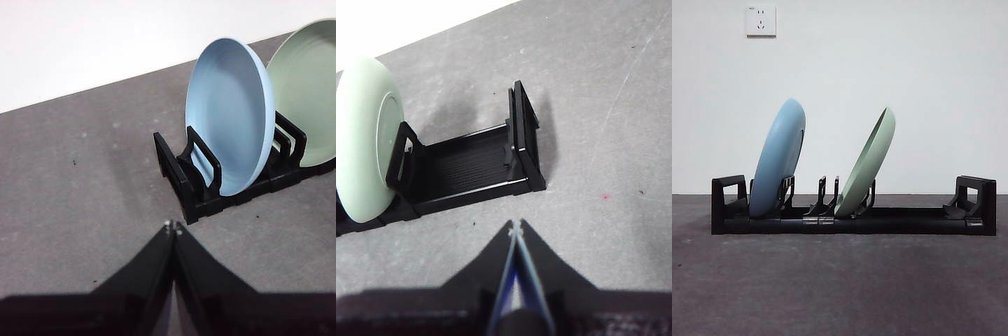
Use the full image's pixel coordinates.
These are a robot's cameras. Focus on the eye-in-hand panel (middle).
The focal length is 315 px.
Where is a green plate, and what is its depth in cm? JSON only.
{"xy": [367, 136], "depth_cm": 31.7}
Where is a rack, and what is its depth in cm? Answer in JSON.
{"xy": [521, 136], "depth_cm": 33.8}
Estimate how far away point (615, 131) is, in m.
0.40
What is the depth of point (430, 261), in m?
0.38
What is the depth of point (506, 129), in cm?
45.0
